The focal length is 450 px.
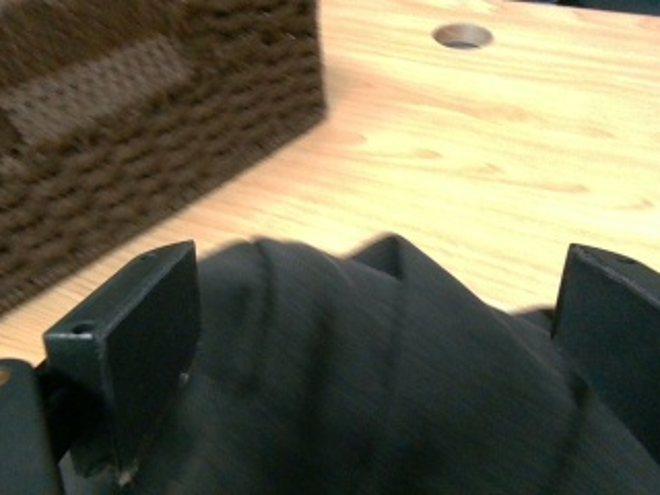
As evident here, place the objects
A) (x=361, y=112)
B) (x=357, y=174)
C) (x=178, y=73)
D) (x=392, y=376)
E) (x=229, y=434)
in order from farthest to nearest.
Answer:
(x=361, y=112), (x=357, y=174), (x=178, y=73), (x=392, y=376), (x=229, y=434)

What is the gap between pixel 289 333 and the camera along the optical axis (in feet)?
0.378

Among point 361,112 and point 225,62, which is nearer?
point 225,62

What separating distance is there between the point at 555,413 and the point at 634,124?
0.239 m

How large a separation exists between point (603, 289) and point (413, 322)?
0.064 m

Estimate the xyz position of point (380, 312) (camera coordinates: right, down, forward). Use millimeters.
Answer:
(16, 20, 140)

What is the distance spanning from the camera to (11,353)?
0.656 ft

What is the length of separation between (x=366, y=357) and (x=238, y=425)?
0.041 metres

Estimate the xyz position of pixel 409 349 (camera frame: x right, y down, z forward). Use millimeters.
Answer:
(24, 30, 133)

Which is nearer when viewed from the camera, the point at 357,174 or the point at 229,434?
the point at 229,434

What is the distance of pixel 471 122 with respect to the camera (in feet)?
0.975

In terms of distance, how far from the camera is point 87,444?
0.066 m

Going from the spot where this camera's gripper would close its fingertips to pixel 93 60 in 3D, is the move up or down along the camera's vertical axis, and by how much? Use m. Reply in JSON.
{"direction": "up", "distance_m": 0.084}

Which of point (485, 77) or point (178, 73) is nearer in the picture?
point (178, 73)

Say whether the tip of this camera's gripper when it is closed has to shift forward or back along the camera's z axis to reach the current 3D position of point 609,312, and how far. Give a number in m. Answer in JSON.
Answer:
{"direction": "back", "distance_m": 0.033}

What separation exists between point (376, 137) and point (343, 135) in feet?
0.072

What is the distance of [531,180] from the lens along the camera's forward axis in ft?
0.845

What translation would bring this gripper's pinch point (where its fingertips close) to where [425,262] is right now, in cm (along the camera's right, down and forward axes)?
(2.4, -0.1, 4.4)

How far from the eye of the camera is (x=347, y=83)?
33.9 cm

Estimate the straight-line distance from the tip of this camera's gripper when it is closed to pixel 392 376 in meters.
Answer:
0.036

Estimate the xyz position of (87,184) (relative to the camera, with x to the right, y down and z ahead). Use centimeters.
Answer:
(-11.4, -3.0, 21.1)

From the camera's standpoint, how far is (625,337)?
76 mm

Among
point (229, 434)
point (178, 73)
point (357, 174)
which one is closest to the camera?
point (229, 434)

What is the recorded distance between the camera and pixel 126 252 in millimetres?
238

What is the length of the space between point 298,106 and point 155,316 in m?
0.231

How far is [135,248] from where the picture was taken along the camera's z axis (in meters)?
0.241

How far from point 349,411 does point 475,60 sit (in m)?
0.318
